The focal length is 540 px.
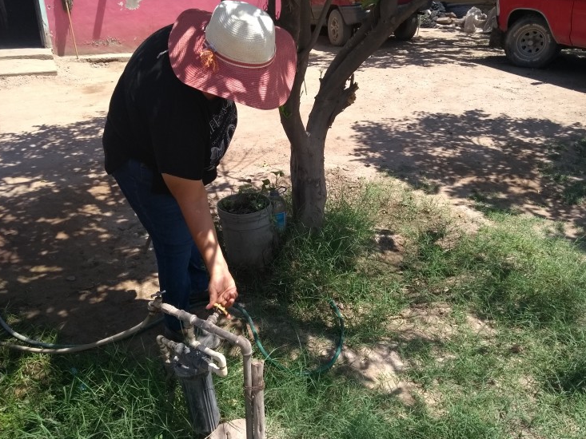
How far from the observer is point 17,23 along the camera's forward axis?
12912mm

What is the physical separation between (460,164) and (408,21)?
7498 mm

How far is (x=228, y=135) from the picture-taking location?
2.46 metres

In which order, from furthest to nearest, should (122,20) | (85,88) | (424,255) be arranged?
(122,20) → (85,88) → (424,255)

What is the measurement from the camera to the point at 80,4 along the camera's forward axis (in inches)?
393

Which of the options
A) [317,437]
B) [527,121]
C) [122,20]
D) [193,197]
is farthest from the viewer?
[122,20]

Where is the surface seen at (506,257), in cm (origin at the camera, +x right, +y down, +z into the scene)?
(144, 26, 365)

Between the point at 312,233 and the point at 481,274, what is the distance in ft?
3.72

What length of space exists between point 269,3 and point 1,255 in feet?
8.22

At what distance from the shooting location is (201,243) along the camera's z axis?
2008 millimetres

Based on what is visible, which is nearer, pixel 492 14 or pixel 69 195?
pixel 69 195

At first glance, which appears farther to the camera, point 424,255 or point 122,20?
point 122,20

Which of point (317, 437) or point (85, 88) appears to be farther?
point (85, 88)

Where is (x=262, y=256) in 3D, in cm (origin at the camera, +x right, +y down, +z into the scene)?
(-20, 24, 350)

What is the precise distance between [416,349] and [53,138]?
16.7ft

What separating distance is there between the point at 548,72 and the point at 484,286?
23.3 feet

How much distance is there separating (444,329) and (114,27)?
954 centimetres

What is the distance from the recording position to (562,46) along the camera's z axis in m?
8.86

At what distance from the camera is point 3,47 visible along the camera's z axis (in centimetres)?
1031

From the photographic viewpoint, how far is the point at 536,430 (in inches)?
96.4

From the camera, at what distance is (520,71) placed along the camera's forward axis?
9148mm

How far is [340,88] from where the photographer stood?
3487mm

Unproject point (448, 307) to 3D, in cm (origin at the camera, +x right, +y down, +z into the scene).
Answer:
(94, 53, 328)
